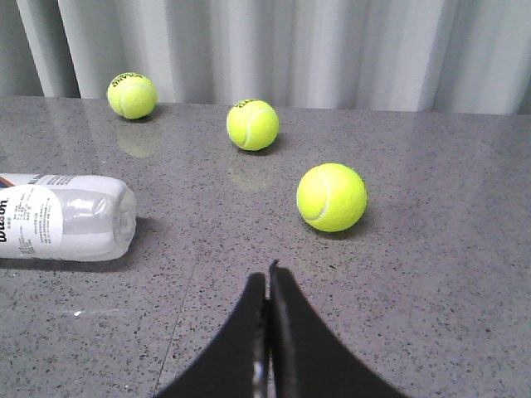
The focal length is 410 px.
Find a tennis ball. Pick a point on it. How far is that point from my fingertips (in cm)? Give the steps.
Where the fingertips would meet: pixel (273, 301), depth ≈ 11.7 cm
Tennis ball: pixel (333, 196), depth ≈ 36.8 cm
Forward = object depth − fingertip depth = 36.8 − 11.7 = 25.1 cm
Right of the fingertips ≈ 6.0 cm
Down from the fingertips ≈ -2.5 cm
Total distance = √(forward² + right² + down²) = √(25.1² + 6.0² + (-2.5)²) = 25.9 cm
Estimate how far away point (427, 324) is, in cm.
31.4
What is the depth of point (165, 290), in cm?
33.9
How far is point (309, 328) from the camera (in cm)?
8.2
